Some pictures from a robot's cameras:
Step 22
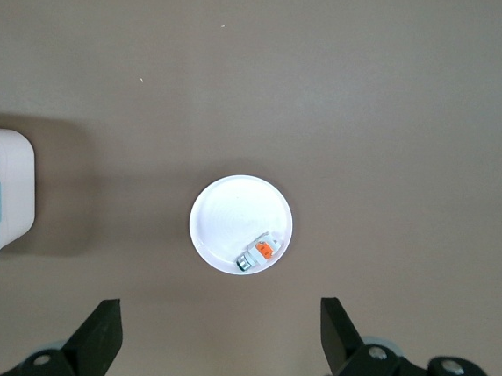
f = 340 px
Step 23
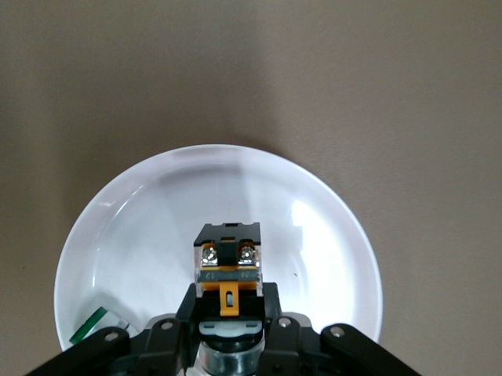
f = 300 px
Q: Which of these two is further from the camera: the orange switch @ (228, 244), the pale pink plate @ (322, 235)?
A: The more distant is the pale pink plate.
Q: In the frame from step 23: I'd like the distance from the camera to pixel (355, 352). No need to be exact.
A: The camera is 4 inches from pixel (355, 352).
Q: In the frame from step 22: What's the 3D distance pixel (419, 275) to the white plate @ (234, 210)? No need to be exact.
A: Close to 15 inches.
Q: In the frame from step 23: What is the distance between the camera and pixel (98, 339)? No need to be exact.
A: About 4 inches.
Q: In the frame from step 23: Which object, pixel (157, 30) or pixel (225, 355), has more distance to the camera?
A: Pixel (157, 30) is the more distant one.
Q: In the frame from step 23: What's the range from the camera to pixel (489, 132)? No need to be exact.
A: It's 7 inches away.
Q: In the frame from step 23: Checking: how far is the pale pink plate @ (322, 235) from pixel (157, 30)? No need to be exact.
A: About 6 inches.
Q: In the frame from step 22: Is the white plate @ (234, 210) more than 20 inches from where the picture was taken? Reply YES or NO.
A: YES.
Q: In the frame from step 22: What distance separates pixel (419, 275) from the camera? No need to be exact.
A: About 25 inches.
